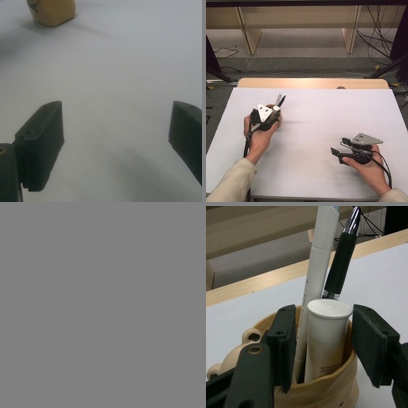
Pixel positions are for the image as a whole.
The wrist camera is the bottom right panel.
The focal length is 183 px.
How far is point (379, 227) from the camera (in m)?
1.812
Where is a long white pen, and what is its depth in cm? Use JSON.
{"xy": [319, 265], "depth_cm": 11.5}
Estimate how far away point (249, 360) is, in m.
0.061
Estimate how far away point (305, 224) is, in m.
1.548
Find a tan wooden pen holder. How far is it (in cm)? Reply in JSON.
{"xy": [316, 391], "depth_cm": 10.0}
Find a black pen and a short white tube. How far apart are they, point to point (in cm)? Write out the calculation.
Black pen: at (341, 256), depth ≈ 11.6 cm
Short white tube: at (327, 335), depth ≈ 9.1 cm
Difference in the image plane ≈ 4.8 cm
Depth difference = 11.6 - 9.1 = 2.5 cm
Distance = √(difference in the image plane² + depth difference²) = √(4.8² + 2.5²) = 5.4 cm
